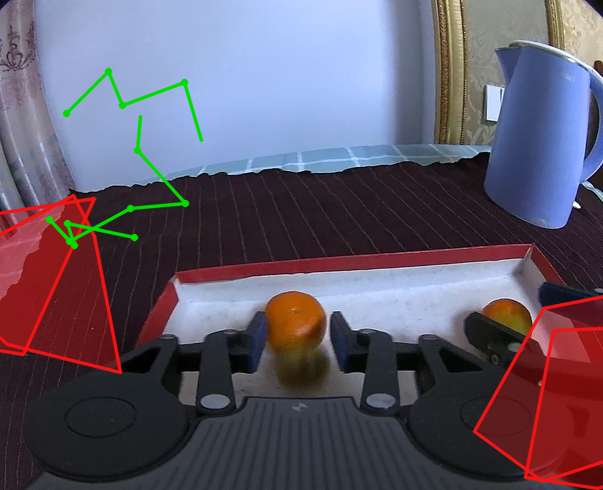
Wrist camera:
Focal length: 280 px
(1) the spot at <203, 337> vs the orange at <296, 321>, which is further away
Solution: the spot at <203, 337>
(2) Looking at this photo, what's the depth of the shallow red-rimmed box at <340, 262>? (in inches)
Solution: about 8.2 inches
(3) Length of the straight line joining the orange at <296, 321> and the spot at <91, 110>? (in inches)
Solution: about 37.8 inches
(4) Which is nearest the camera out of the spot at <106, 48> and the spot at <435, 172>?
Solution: the spot at <435, 172>
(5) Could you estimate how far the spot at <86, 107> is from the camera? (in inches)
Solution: about 24.9 inches
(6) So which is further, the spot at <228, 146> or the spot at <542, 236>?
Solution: the spot at <228, 146>
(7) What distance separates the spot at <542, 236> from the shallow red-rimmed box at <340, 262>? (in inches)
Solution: about 10.8 inches
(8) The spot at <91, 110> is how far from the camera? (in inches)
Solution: about 25.3 inches
